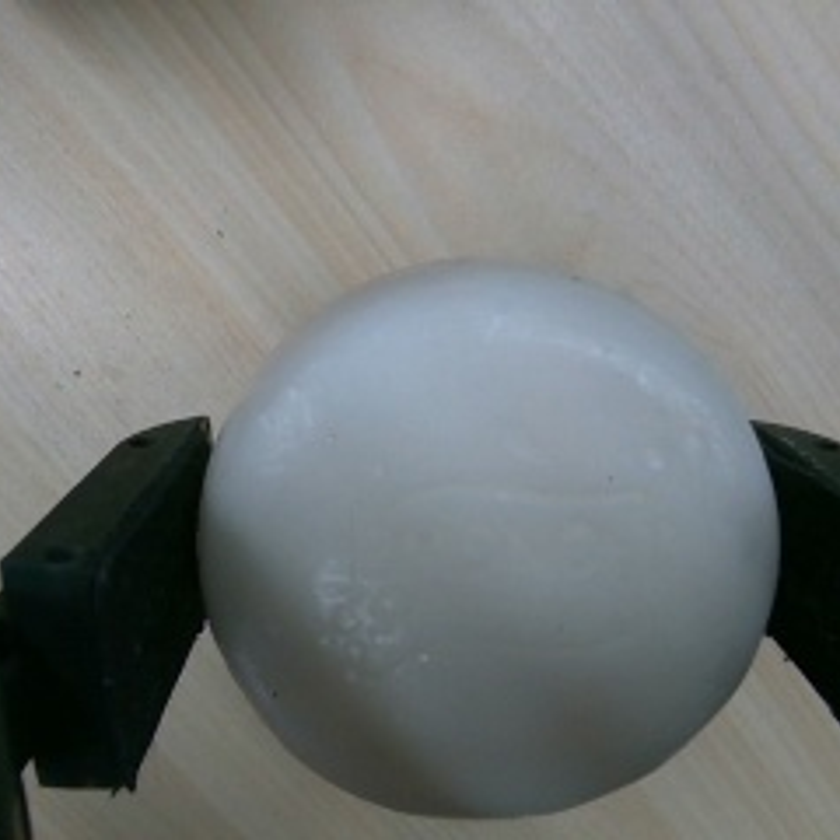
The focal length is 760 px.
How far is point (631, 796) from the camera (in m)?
0.184
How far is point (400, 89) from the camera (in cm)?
15.9
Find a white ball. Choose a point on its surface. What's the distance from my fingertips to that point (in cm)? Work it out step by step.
Where the fingertips would meet: pixel (468, 463), depth ≈ 11.2 cm
White ball: pixel (488, 540), depth ≈ 7.3 cm
Ahead = object depth − fingertip depth = 7.3 − 11.2 = -3.9 cm
Right of the fingertips ≈ -0.1 cm
Down from the fingertips ≈ 0.5 cm
Straight-line distance = √(ahead² + right² + down²) = √((-3.9)² + (-0.1)² + 0.5²) = 3.9 cm
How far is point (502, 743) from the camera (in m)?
0.076
